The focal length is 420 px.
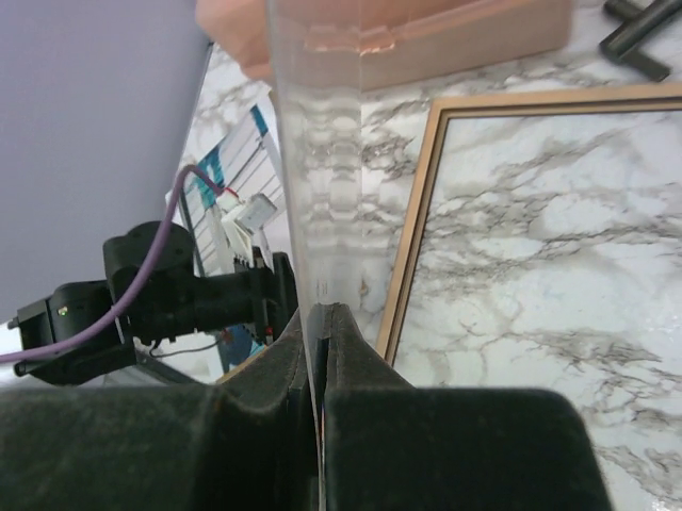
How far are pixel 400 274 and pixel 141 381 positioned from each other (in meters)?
0.56

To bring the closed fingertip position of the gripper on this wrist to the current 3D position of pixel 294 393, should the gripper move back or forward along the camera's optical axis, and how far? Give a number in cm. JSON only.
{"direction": "back", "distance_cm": 7.7}

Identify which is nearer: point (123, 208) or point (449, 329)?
point (449, 329)

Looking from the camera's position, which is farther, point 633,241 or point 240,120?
point 240,120

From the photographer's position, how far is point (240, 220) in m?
0.42

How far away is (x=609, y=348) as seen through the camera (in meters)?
0.39

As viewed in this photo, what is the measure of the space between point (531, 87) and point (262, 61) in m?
0.34

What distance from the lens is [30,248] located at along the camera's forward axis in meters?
0.70

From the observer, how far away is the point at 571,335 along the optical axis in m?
0.41

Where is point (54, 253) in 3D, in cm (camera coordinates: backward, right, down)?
(-72.8, -50.9, -0.7)

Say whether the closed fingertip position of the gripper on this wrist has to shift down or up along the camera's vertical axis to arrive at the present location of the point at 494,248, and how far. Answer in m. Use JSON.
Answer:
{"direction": "up", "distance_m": 0.030}

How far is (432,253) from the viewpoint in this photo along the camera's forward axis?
508 mm

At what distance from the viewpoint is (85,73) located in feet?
2.41

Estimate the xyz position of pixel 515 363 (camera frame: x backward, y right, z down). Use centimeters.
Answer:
(-43.4, 17.8, 11.0)

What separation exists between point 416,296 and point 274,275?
18.5 cm

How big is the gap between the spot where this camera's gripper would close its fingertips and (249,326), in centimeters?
31.2

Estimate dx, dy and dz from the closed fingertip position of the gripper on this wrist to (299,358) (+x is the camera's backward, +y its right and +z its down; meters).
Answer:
(0.056, -0.004, 0.003)

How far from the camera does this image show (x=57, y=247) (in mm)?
730

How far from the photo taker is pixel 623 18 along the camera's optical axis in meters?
0.43

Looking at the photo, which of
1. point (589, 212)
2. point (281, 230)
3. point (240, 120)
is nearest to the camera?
point (589, 212)

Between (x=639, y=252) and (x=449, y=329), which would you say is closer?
(x=639, y=252)

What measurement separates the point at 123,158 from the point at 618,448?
87.9 centimetres

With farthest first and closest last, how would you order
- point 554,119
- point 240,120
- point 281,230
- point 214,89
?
point 214,89
point 240,120
point 281,230
point 554,119

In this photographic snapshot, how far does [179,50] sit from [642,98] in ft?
2.75

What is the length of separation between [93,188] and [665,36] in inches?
34.04

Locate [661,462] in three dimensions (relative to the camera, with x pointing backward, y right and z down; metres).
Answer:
(-0.355, 0.272, 0.176)

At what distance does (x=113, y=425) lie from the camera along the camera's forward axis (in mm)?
32
